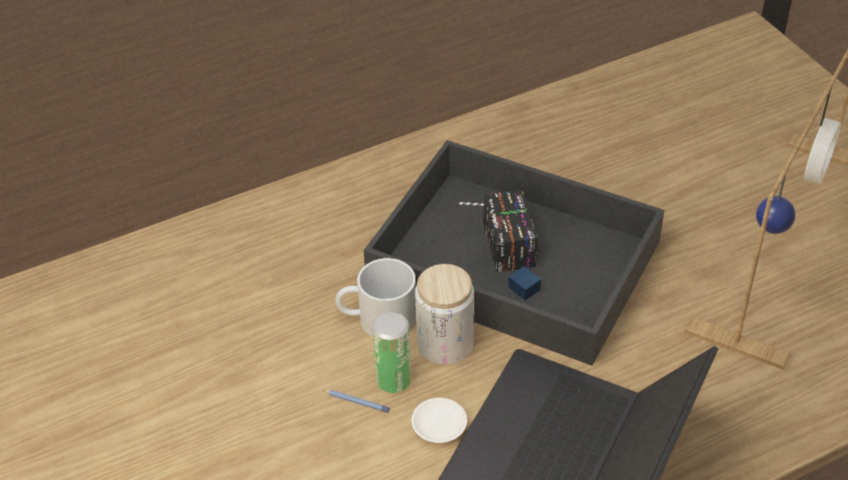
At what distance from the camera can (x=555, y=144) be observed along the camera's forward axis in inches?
94.47

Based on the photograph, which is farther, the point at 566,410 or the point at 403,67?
the point at 403,67

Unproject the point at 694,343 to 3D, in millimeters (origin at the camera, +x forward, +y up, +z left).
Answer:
(2063, -162, -423)

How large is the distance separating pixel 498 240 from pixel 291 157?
1.629m

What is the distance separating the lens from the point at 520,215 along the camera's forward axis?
2.168 meters

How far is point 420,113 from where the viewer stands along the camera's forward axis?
12.430 ft

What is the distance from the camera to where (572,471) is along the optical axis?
1.883 meters

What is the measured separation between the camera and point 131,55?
400.7 cm

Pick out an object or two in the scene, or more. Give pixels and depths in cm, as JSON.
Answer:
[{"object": "can", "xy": [391, 352], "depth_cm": 193.1}, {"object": "jar", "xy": [444, 314], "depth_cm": 195.2}]

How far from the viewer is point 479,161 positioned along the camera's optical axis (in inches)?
89.91

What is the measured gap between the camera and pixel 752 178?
2.326m

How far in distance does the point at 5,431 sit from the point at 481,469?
71.2 centimetres

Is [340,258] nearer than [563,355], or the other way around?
[563,355]

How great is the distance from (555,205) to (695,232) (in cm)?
24.1

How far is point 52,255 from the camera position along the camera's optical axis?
11.201 ft

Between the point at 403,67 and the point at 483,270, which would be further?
the point at 403,67

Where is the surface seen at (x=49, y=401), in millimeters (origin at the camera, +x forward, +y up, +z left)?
(2006, -246, 570)

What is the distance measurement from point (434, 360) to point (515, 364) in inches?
4.91
